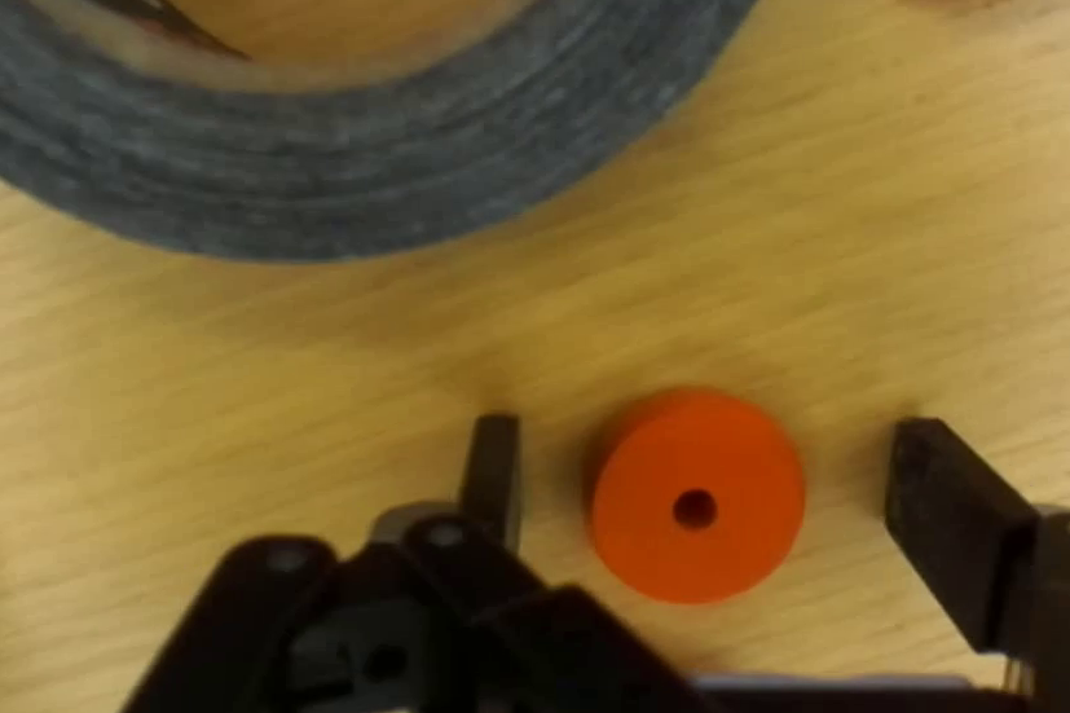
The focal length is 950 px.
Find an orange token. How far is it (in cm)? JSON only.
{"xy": [694, 550], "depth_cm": 16.0}
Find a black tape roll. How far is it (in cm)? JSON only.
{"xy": [326, 189], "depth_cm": 10.7}
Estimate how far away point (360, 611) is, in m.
0.11
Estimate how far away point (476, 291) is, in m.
0.16
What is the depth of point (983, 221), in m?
0.16
